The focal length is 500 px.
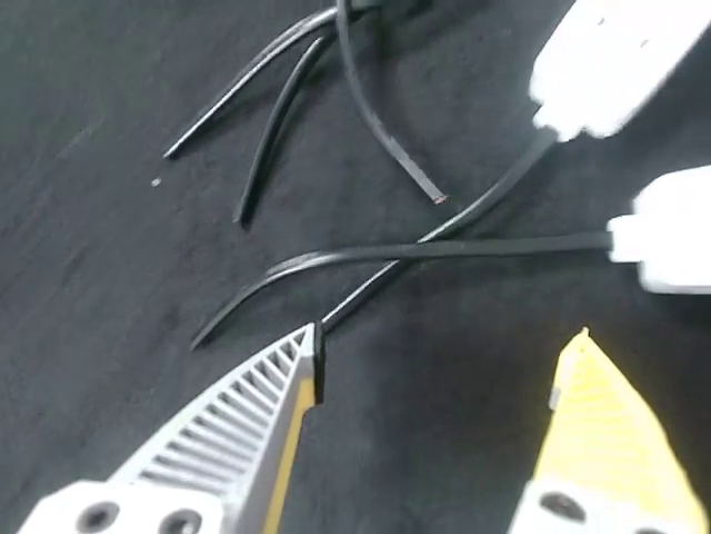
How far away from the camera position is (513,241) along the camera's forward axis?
14.3cm

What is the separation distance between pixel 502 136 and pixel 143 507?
13.1cm

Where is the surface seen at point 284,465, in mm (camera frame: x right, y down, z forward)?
(-12, 39, 98)

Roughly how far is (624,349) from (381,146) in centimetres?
9.0

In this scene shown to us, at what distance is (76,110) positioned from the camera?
0.185 metres

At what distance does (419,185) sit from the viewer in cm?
15.3

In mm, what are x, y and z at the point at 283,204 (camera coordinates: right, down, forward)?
(-20, -18, 163)

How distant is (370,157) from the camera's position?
15.9 centimetres

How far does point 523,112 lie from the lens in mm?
151

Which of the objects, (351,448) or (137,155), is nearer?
(351,448)

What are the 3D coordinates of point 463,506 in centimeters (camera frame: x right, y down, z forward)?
(3.3, 6.7, 13.9)

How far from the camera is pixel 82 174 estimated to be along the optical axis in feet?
0.594

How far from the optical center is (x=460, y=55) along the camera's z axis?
158mm

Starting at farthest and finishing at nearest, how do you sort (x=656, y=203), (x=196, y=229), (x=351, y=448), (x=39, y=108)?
(x=39, y=108) > (x=196, y=229) > (x=351, y=448) > (x=656, y=203)

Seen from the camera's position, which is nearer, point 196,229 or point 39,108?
point 196,229

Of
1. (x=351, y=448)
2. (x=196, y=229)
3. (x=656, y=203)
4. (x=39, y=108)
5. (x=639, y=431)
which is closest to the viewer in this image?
(x=639, y=431)

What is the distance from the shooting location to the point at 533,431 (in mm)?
138

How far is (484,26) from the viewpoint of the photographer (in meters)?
0.157

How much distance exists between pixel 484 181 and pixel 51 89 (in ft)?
0.528

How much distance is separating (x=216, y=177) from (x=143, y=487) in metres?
0.111

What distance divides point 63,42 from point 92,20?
0.046 feet

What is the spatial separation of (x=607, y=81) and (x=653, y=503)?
101 mm

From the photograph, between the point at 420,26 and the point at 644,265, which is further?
the point at 420,26
